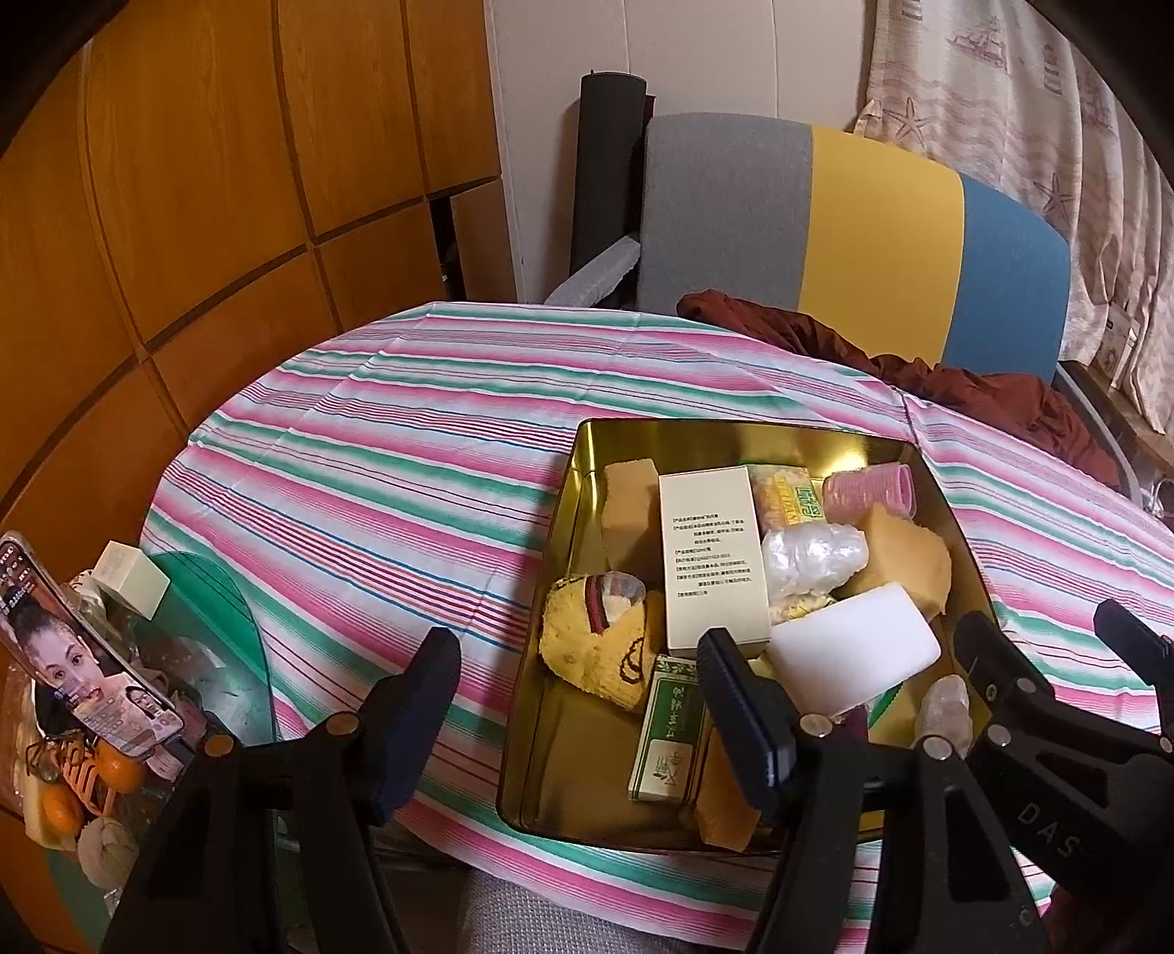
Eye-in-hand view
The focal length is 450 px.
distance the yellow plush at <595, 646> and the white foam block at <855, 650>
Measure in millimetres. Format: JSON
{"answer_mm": 138}
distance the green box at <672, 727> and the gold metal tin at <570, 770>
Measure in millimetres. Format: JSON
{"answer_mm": 63}
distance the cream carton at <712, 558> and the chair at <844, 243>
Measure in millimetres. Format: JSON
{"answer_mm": 930}
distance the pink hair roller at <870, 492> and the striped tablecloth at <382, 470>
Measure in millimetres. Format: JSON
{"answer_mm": 398}
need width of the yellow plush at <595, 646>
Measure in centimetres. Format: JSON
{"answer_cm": 5.9}
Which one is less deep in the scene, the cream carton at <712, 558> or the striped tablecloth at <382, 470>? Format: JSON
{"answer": "cream carton"}
